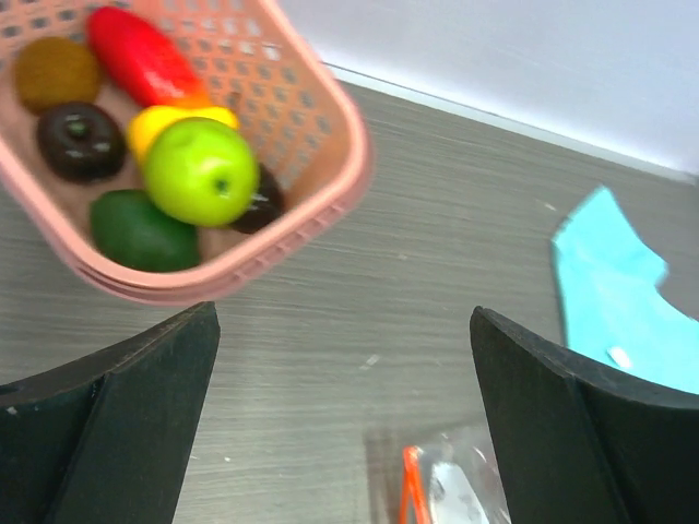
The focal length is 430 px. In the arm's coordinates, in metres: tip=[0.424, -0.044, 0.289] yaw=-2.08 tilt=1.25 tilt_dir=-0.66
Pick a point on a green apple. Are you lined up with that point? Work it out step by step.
Green apple: pixel (200, 166)
Where the gripper would land, going straight down: (227, 372)
Error right in the image: about -0.049 m
Error up in the image: about 0.121 m
Image right, in the arm's axes = (cos(yaw), sin(yaw)) = (cos(-2.08), sin(-2.08)) = (-0.487, -0.873)
Image up, in the arm's axes = (-sin(yaw), cos(yaw)) = (0.873, -0.487)
Move = error right * image right + error up * image up = -0.049 * (-0.487, -0.873) + 0.121 * (0.873, -0.487) = (0.129, -0.016) m
New position = tip + move = (0.424, -0.044) + (0.129, -0.016) = (0.553, -0.060) m
Length of the move = sqrt(0.129^2 + (-0.016)^2) = 0.130 m
Lined up (within 0.02 m)? 0.130 >= 0.02, so no
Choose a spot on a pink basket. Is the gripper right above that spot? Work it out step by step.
Pink basket: pixel (301, 124)
Where the gripper would land, going straight down: (227, 372)
Error right in the image: about 0.019 m
Error up in the image: about 0.175 m
Image right, in the arm's axes = (cos(yaw), sin(yaw)) = (cos(-2.08), sin(-2.08)) = (-0.487, -0.873)
Image up, in the arm's axes = (-sin(yaw), cos(yaw)) = (0.873, -0.487)
Move = error right * image right + error up * image up = 0.019 * (-0.487, -0.873) + 0.175 * (0.873, -0.487) = (0.144, -0.102) m
New position = tip + move = (0.424, -0.044) + (0.144, -0.102) = (0.568, -0.146) m
Length of the move = sqrt(0.144^2 + (-0.102)^2) = 0.176 m
Lined up (within 0.02 m)? 0.176 >= 0.02, so no
